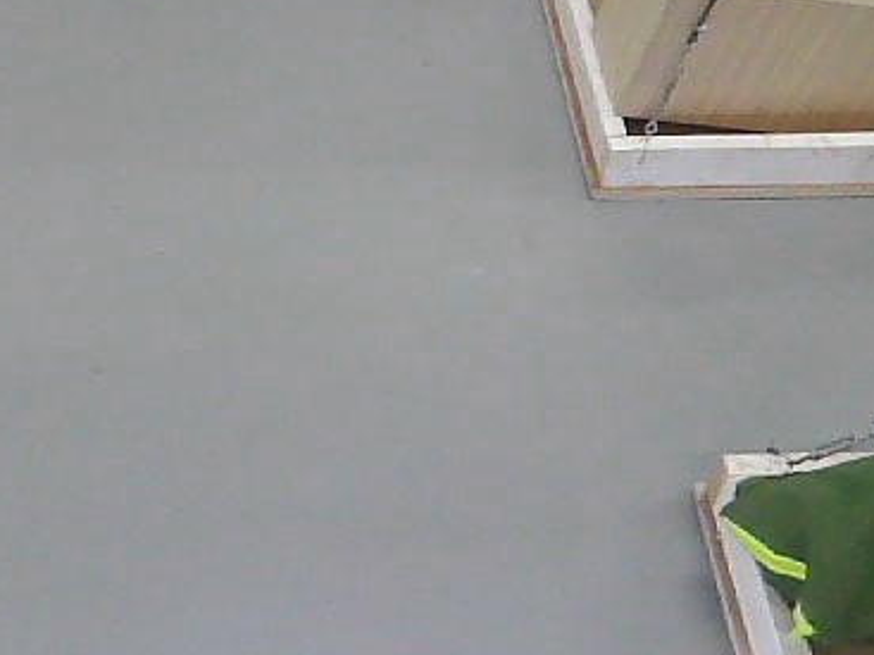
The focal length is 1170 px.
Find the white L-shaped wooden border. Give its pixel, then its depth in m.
(863, 156), 1.772 m
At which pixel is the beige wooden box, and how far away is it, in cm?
(706, 13), 164.8 cm
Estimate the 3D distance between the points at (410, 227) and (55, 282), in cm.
53.4
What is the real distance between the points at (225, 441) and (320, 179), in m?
0.502
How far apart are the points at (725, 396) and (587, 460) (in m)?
0.231
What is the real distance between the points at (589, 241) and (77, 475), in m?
0.815
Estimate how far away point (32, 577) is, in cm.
140.3
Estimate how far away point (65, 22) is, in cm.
207.4
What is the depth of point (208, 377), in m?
1.585
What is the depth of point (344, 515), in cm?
146.1
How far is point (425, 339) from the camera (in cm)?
163.2
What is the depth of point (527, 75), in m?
1.989
